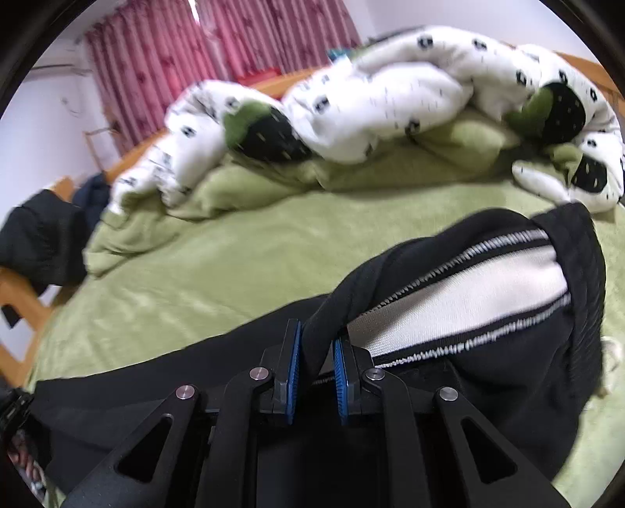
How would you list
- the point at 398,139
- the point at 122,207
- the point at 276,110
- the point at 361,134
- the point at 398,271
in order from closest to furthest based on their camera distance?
1. the point at 398,271
2. the point at 361,134
3. the point at 398,139
4. the point at 276,110
5. the point at 122,207

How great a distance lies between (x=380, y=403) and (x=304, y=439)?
10.2 cm

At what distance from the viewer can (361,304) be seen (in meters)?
0.108

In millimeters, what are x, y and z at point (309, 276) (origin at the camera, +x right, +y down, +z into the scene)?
(-8, 11, 277)

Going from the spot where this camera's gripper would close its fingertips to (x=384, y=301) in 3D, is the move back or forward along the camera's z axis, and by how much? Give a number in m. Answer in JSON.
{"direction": "back", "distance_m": 0.020}

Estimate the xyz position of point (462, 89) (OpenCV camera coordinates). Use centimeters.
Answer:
(21.7, -26.4, 23.7)

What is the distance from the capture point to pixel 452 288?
0.340 ft

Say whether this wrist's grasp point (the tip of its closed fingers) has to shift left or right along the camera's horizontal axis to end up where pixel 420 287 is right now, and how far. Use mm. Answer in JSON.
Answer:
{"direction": "right", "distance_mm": 49}

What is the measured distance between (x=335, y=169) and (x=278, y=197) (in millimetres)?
121

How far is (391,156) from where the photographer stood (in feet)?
1.163

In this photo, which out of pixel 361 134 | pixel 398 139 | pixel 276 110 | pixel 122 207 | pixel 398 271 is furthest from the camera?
pixel 122 207

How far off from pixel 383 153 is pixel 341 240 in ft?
0.557

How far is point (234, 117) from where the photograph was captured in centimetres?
37.3

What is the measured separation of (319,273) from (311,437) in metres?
0.178

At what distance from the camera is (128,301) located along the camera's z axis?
14.07 inches

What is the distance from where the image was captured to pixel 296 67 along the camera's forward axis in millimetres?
1501

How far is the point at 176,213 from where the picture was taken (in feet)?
1.524

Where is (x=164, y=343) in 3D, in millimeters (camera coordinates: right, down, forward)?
(-196, 99, 255)

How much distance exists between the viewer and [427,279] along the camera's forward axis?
107 millimetres

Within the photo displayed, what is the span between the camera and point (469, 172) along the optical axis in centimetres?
33.2

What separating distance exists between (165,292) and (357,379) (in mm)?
368

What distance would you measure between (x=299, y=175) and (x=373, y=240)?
204 mm

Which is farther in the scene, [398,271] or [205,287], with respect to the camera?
[205,287]

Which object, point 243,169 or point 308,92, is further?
point 243,169

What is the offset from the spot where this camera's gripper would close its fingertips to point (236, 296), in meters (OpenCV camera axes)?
(-0.100, 0.001, 0.155)

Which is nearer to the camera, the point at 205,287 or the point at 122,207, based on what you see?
the point at 205,287

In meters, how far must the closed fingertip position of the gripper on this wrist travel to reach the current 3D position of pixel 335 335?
0.026
